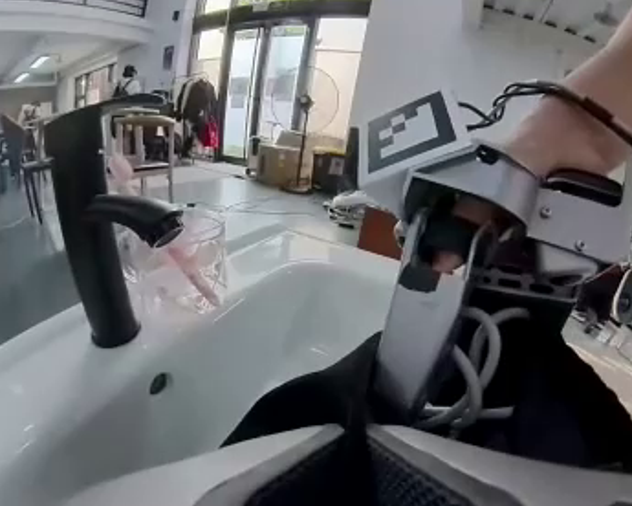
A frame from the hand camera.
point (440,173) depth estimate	12.2 centimeters
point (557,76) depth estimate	214.8 centimeters
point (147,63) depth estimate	422.5 centimeters
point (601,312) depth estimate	188.5 centimeters
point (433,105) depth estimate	14.3 centimeters
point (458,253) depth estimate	11.9 centimeters
